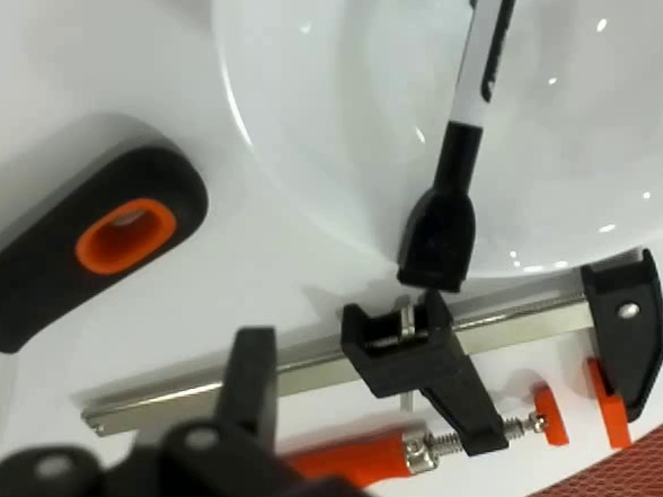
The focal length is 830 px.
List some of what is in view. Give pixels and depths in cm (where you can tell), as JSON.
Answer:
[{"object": "black-and-white brush", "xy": [63, 249], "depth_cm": 28.1}, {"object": "orange-handled bar clamp", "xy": [413, 363], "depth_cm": 33.2}, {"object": "marker", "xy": [489, 36]}]

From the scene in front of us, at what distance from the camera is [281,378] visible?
0.35 metres

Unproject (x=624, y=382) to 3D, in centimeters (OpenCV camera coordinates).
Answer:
(12.3, 5.6, 34.5)

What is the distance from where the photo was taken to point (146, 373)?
36.5cm

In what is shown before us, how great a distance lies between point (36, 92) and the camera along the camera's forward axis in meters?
0.27

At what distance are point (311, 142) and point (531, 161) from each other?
72mm

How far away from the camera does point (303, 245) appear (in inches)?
12.42

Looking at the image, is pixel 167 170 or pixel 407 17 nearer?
pixel 407 17

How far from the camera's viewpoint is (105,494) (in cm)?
11.1

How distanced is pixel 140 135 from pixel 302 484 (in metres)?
0.20

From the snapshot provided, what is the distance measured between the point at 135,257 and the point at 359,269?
8.8cm

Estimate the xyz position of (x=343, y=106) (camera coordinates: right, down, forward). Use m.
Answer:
(0.003, -0.041, 0.239)

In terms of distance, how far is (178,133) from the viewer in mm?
280

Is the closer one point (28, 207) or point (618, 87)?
point (618, 87)

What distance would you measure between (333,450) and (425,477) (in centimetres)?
5.8

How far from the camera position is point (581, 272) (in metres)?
0.32

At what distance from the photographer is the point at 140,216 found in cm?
27.9

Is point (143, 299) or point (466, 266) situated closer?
point (466, 266)
